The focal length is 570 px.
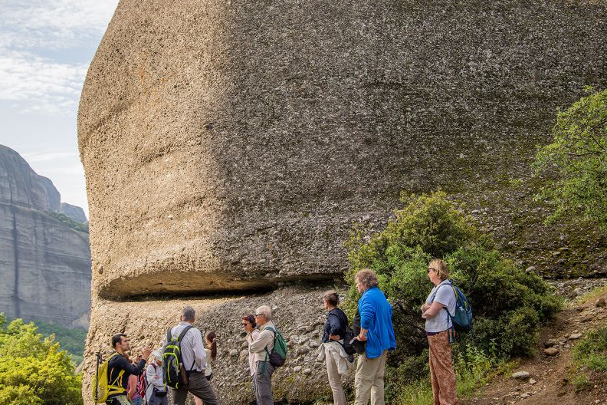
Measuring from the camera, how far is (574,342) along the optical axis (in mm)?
8539

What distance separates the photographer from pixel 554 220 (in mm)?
12829

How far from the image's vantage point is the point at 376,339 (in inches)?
294

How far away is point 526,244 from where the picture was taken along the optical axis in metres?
12.5

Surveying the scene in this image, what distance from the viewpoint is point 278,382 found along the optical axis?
37.7ft

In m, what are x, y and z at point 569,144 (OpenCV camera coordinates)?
(4.01, -0.87, 8.67)

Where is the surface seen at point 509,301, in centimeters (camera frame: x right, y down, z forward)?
(341, 163, 947)

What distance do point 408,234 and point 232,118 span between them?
20.7 ft

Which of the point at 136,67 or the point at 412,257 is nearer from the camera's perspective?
the point at 412,257

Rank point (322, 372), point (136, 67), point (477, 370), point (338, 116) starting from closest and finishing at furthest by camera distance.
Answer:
point (477, 370), point (322, 372), point (338, 116), point (136, 67)

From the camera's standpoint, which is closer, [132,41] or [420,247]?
[420,247]

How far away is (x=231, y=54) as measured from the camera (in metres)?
15.3

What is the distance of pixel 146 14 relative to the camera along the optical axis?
59.7 feet

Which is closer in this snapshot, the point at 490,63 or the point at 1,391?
the point at 490,63

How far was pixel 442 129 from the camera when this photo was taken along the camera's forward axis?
14.4 metres

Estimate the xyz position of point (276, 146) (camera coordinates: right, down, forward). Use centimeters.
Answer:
(-67, -139, 1419)

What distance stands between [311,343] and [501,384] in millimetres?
4605

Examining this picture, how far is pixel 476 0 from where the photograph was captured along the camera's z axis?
16.6 metres

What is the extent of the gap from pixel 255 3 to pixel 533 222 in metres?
9.25

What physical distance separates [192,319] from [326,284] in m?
5.07

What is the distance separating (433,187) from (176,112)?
7.12m

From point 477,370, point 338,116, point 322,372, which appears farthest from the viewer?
point 338,116

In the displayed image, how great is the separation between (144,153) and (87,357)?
6437 millimetres
